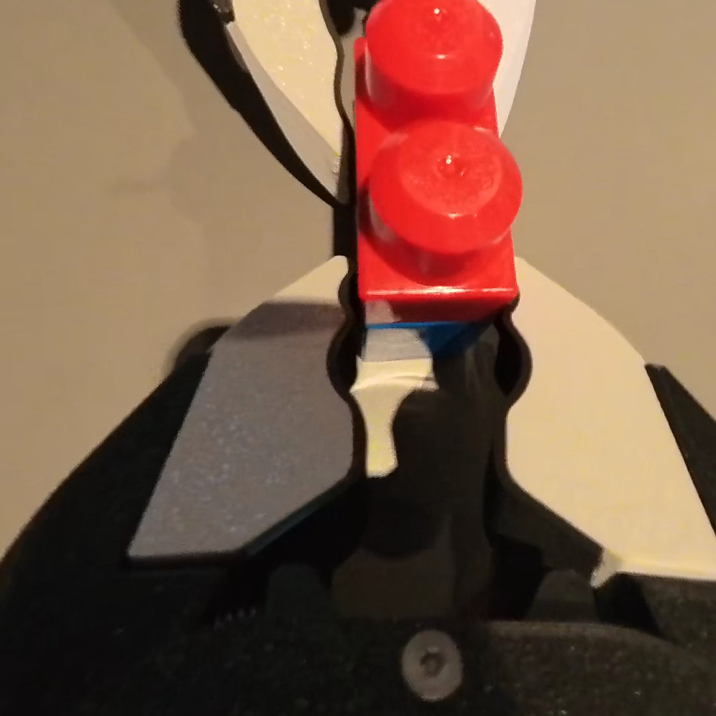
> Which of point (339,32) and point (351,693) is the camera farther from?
Point (339,32)
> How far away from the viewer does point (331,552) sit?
Approx. 7.9 centimeters
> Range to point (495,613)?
Approx. 14.3 centimeters
